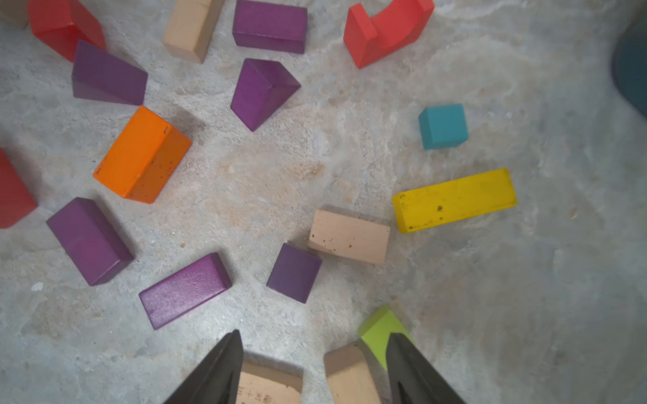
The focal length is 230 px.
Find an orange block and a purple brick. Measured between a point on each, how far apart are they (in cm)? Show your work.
Orange block: at (147, 152), depth ≈ 16.0 cm
Purple brick: at (99, 254), depth ≈ 16.8 cm
Gap across the image ≈ 8.0 cm
Depth gap = 16.8 − 16.0 = 0.8 cm
Straight-line distance = √(gap across the image² + depth gap²) = √(8.0² + 0.8²) = 8.0 cm
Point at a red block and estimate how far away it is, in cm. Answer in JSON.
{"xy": [64, 23], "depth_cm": 16.6}
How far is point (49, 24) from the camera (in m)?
0.17
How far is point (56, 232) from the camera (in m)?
0.17
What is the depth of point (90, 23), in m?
0.18
